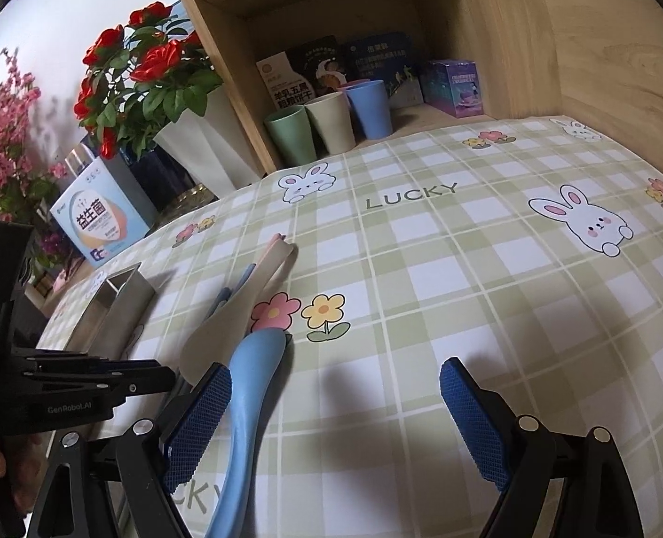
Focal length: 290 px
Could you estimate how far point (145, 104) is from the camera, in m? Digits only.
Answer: 0.305
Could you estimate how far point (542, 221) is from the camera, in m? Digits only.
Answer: 0.185
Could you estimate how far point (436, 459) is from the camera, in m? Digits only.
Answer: 0.103
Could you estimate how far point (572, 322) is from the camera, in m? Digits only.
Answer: 0.122
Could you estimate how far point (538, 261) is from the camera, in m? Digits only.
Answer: 0.161
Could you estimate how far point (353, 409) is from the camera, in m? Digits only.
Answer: 0.136
